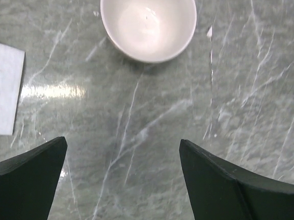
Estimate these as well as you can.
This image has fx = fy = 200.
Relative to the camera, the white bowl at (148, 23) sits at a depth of 28.0 cm.
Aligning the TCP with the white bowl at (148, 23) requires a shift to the right.
